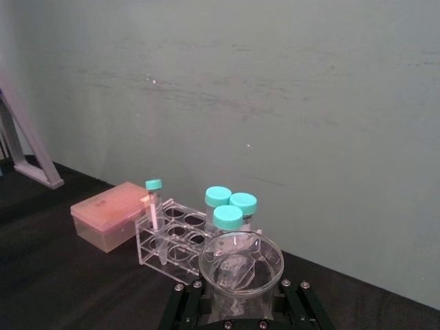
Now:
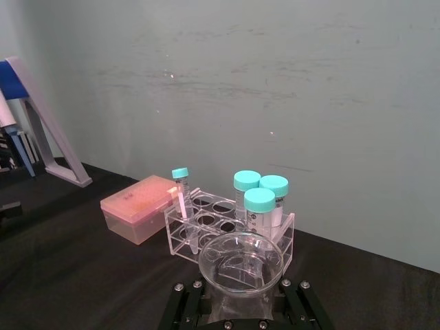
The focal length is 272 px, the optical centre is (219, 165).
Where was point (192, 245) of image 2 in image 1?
[161, 256]
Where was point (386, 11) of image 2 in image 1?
[359, 42]
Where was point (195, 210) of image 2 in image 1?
[166, 222]
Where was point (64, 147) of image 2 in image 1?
[36, 146]
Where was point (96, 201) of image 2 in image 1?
[66, 205]
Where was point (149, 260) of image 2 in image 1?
[117, 269]
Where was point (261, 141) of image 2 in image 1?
[238, 152]
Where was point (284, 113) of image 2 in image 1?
[261, 127]
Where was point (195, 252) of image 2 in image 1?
[164, 263]
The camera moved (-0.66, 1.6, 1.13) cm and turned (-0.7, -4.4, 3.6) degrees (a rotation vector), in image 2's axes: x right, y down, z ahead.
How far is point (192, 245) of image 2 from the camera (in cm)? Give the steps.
In image 1: (161, 256)
Lens distortion: small
Corrected for the turn = (161, 256) rotated by (0.7, 4.4, -3.6) degrees = (188, 254)
Parallax in y = 254 - 245 = 9 px, too small to triangulate
Estimated depth ~ 37.0 cm
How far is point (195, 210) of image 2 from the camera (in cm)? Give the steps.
In image 1: (166, 222)
Lens distortion: small
Corrected for the turn = (166, 222) rotated by (0.7, 4.4, -3.6) degrees = (191, 220)
Parallax in y = 220 - 210 = 10 px
Pixels from centre = 220 - 165 = 55 px
Depth = (focal length * move down - pixels from centre * move ahead) / parallax = (272 * 1.6 - 55 * 1.13) / 10 = (435.2 - 62.15) / 10 = 373.05 / 10 = 37.3 cm
